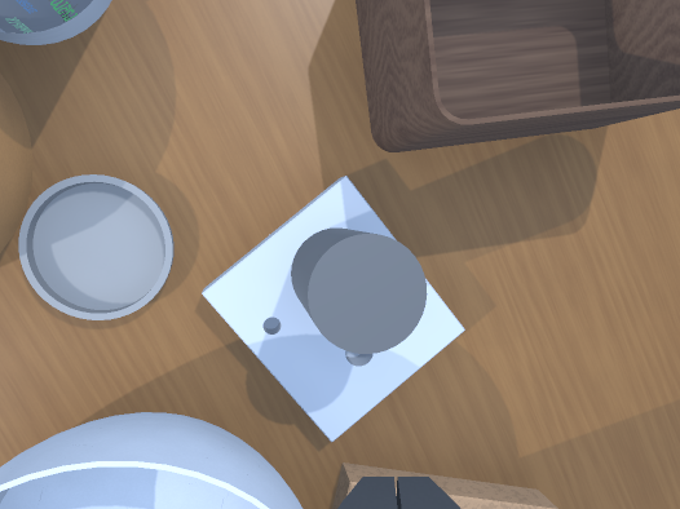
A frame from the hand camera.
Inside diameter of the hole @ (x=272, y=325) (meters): 0.007
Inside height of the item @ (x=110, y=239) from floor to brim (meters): 0.006
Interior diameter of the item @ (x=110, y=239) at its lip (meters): 0.050
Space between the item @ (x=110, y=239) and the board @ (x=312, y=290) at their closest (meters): 0.015
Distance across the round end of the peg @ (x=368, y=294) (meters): 0.036
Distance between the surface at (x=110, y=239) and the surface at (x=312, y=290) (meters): 0.103
